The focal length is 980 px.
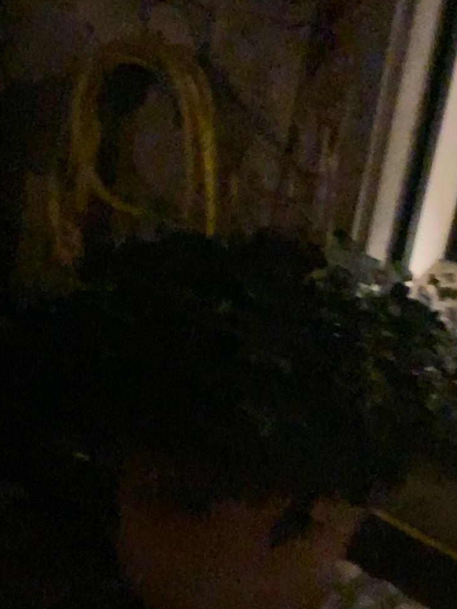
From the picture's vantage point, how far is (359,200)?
2.09 meters

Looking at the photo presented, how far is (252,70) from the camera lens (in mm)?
2023

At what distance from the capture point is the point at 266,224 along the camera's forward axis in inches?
83.9

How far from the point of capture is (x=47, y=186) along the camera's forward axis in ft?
8.17

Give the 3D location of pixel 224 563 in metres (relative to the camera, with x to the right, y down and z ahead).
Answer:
(-0.01, 0.45, 1.68)

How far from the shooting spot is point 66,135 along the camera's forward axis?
2407 mm

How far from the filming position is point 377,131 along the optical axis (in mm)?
2004

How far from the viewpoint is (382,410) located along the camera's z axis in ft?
5.08

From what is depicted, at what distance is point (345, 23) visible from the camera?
197 cm

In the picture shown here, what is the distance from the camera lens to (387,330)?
5.67 ft
